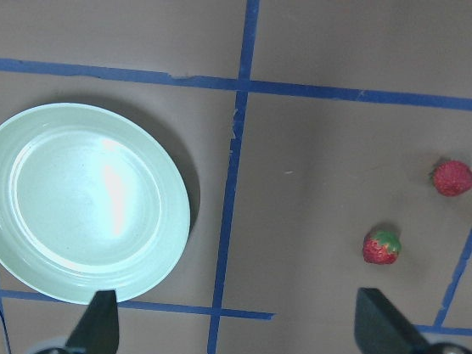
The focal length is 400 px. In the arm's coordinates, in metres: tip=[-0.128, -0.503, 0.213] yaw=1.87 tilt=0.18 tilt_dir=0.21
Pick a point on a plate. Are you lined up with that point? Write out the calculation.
Plate: at (80, 203)
Spot straight below the gripper: (228, 157)
Gap right in the image ≈ -0.139 m
Gap up in the image ≈ -0.042 m
Image right, in the arm's axes = (cos(yaw), sin(yaw)) = (cos(1.87), sin(1.87)) = (-0.295, 0.956)
Image up, in the arm's axes = (-sin(yaw), cos(yaw)) = (-0.956, -0.295)
Move = gap right × image right + gap up × image up = -0.139 × (-0.295, 0.956) + (-0.042) × (-0.956, -0.295) = (0.081, -0.120) m
New position = tip + move = (-0.128, -0.503) + (0.081, -0.120) = (-0.047, -0.623) m
Distance to move = √(0.081² + (-0.120)²) = 0.145 m
Lined up (within 0.02 m)? 0.145 ≥ 0.02, so no
